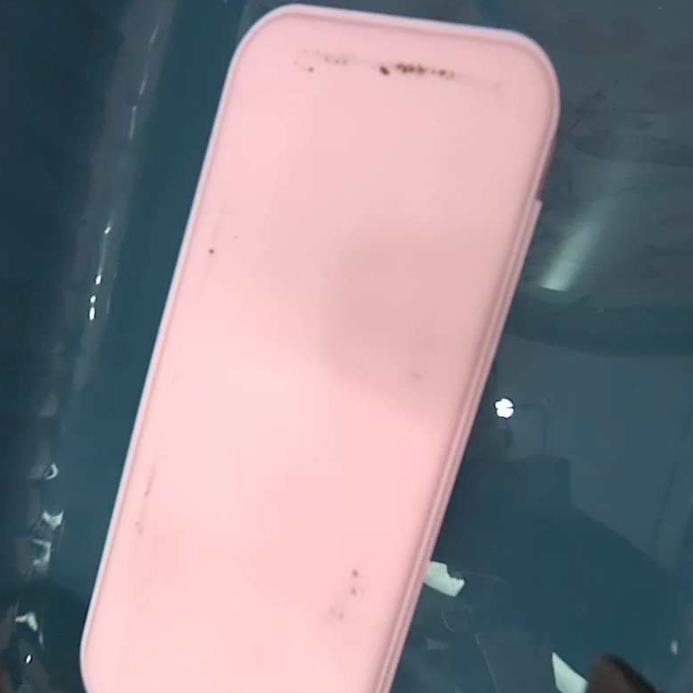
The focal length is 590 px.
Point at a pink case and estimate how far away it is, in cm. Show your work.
Location: (363, 216)
Edges: (149, 371), (460, 453)
Size in the image = √((460 - 149)² + (453 - 371)²) = 322 px
True size ≈ 8.5 cm
Depth = focal length · true size / size in the image = 590 · 8.5 / 322 = 15.6 cm
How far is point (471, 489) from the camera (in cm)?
17.1
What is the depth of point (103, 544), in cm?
21.2
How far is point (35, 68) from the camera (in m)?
0.175
